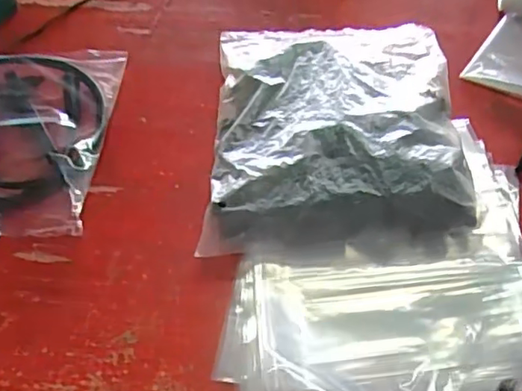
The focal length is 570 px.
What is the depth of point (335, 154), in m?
0.65
